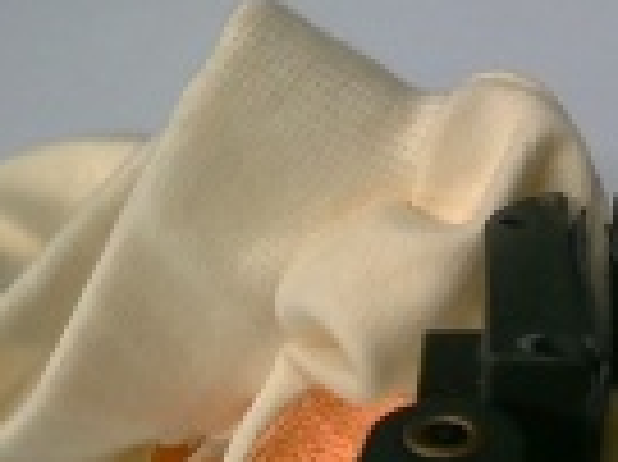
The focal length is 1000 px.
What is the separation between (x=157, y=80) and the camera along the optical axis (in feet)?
1.381

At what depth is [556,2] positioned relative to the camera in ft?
0.975

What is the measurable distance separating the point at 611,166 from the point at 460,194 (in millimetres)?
111

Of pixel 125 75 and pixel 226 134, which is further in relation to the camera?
pixel 125 75

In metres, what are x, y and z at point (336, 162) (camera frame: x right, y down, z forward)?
(0.005, -0.012, 0.172)

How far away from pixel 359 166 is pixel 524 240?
2.95 inches

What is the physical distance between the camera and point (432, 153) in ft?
0.527

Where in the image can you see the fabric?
[89, 317]

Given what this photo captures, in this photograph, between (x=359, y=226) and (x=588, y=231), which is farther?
(x=359, y=226)

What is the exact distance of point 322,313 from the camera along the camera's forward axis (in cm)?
15.9

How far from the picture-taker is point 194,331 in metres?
0.186

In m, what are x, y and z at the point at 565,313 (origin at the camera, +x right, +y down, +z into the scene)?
(0.022, 0.007, 0.081)

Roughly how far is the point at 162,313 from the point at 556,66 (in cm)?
15.0

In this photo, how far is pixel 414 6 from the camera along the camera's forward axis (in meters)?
0.342

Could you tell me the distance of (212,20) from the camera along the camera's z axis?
1.392ft

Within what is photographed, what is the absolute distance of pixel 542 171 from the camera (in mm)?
132
